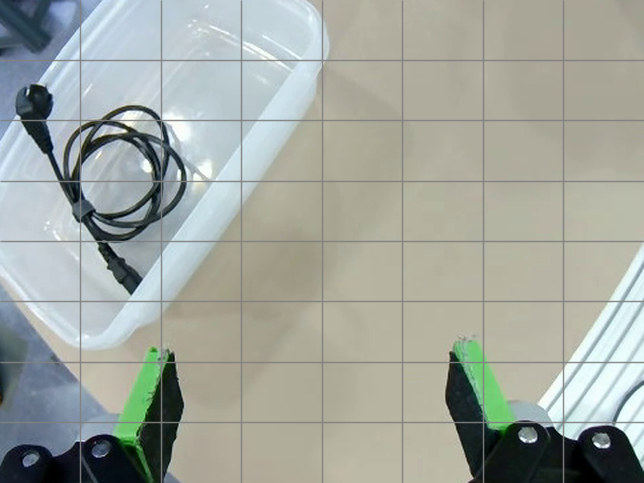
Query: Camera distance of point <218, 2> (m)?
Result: 0.430 meters
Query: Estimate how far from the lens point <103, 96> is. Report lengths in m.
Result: 0.445 meters
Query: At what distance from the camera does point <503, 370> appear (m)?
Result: 0.413 meters
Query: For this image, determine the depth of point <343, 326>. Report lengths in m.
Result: 0.434 meters
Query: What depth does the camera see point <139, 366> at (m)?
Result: 0.448 meters
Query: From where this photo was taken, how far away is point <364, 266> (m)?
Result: 0.439 meters
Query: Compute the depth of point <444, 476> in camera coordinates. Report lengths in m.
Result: 0.406 meters
